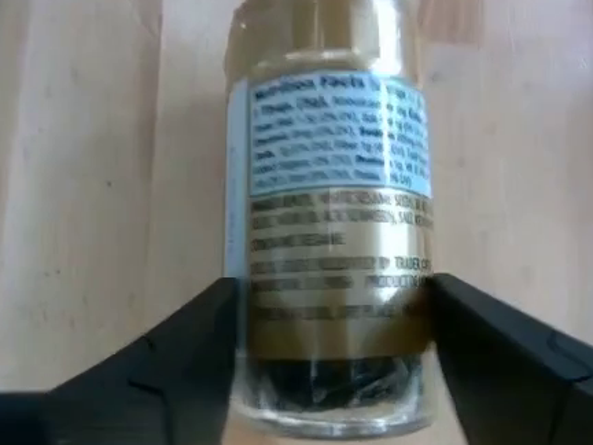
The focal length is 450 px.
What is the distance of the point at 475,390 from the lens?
0.082 m

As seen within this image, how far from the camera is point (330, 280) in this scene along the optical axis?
89 mm

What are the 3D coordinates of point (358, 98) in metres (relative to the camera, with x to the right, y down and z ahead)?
(0.013, -0.027, 0.096)

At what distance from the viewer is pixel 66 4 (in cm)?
14.3

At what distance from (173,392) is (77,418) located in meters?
0.023

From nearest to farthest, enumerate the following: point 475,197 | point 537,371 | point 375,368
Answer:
1. point 537,371
2. point 375,368
3. point 475,197

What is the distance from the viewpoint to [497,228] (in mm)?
147

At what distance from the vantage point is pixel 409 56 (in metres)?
0.104

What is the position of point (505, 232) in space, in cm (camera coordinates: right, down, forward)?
(6.9, 0.3, 14.7)

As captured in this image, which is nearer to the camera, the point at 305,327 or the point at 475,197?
the point at 305,327

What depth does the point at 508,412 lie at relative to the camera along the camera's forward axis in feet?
0.235

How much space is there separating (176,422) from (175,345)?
0.039 ft

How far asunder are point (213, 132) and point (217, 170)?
0.013 meters

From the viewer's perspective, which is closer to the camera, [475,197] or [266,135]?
[266,135]

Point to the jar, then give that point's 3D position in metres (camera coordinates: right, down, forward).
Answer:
(327, 187), at (0.006, -0.007, 0.092)

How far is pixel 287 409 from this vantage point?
0.086 meters

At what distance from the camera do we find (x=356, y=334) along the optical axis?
0.284 feet

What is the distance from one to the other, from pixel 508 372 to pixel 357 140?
0.052 meters
